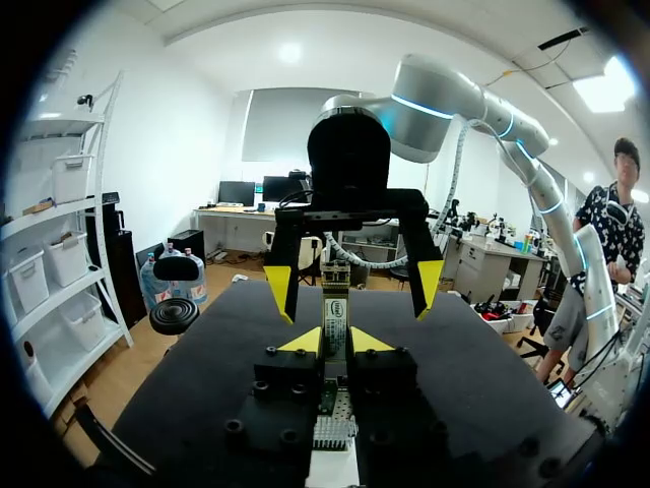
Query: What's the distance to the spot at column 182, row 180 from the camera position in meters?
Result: Roughly 2.00 metres.
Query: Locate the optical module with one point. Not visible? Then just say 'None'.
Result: column 335, row 309
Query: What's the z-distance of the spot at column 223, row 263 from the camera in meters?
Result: Roughly 2.60 metres.
